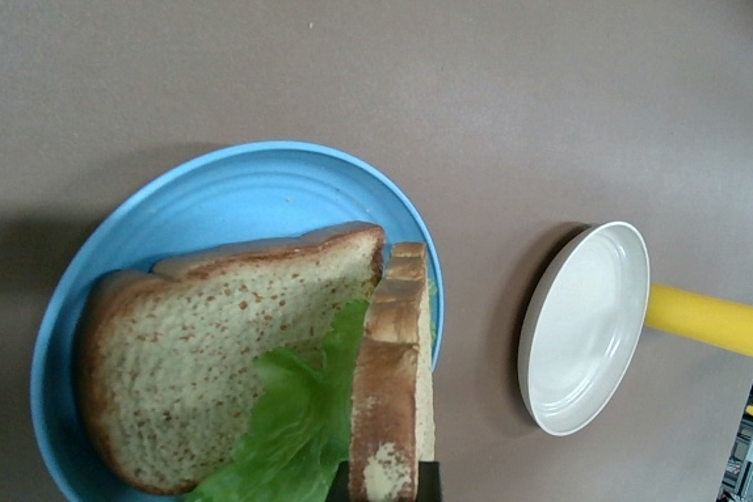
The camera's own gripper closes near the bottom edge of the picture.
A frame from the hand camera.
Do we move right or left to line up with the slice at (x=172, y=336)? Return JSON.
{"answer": "left"}
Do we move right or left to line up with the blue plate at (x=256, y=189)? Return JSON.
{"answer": "left"}
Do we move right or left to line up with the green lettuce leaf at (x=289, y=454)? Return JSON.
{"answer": "left"}
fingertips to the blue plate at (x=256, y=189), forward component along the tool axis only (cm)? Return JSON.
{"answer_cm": 7}
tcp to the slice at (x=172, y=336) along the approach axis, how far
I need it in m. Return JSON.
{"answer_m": 0.04}
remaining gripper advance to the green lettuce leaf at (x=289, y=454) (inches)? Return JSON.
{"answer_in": 2}
